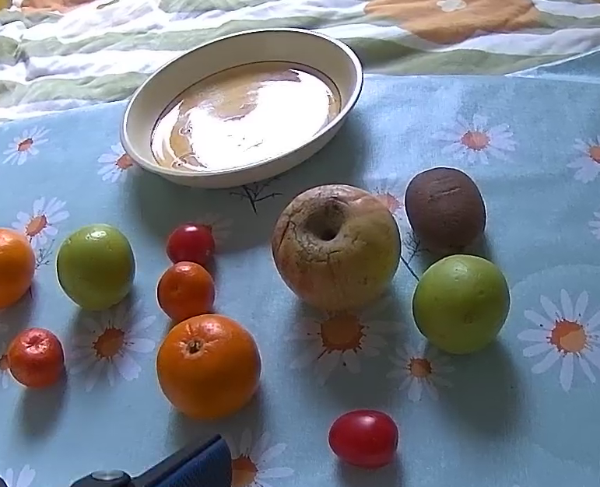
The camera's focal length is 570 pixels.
Say which is nearer to the lens: point (74, 365) or point (494, 357).
A) point (74, 365)
B) point (494, 357)
B)

Any idea how far point (74, 365) is from point (385, 292)?
A) 0.047 m
B) 0.078 m
C) 0.127 m
D) 0.209 m
D)

Looking at this photo, is point (442, 97) farther from the camera than point (385, 292)?
A) No
B) Yes
B)

